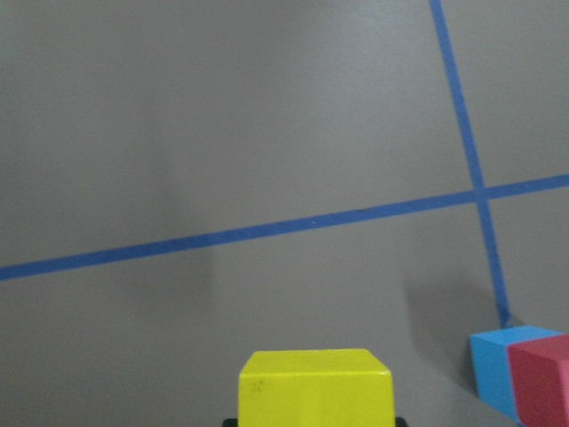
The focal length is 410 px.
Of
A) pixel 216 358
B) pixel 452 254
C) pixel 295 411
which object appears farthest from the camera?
pixel 452 254

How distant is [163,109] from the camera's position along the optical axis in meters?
0.323

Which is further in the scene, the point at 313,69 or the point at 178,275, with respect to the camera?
the point at 313,69

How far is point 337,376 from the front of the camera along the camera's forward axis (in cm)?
14.3

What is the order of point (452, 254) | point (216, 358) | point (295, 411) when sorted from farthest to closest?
point (452, 254) > point (216, 358) > point (295, 411)

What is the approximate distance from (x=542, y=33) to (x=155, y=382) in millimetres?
423

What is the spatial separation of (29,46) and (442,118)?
0.334m

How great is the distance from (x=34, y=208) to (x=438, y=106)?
12.84 inches

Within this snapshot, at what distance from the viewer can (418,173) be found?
330mm

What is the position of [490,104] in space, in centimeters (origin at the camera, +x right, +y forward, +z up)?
(17.0, 34.1, 9.2)

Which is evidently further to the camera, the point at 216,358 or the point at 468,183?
the point at 468,183

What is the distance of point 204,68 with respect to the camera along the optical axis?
32.9 cm

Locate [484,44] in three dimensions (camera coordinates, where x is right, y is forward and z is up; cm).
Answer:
(16.8, 34.7, 14.3)

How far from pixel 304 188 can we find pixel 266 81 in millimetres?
92

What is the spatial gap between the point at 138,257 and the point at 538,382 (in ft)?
0.906

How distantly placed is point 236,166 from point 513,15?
0.887ft

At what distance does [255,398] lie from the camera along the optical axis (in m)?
0.142

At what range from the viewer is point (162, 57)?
328mm

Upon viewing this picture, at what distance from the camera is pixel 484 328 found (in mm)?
320

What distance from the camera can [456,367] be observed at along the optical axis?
1.034 feet

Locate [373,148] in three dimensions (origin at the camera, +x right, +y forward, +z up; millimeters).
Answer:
(71, 330, 54)

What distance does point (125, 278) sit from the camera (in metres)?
0.307

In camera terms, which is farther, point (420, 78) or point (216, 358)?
point (420, 78)
